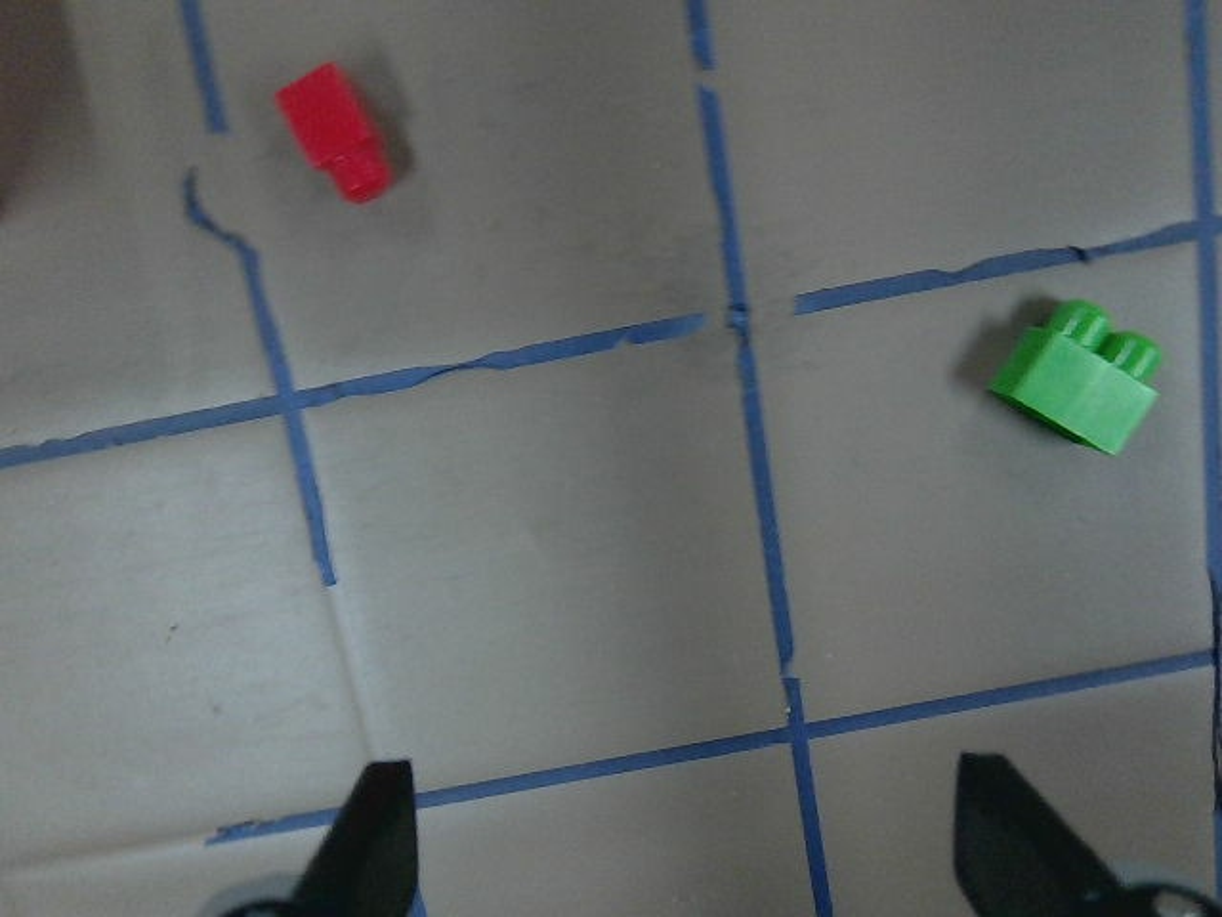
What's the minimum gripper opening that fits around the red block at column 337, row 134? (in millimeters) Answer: 34 millimeters
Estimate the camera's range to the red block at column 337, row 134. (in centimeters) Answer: 40.5 centimeters
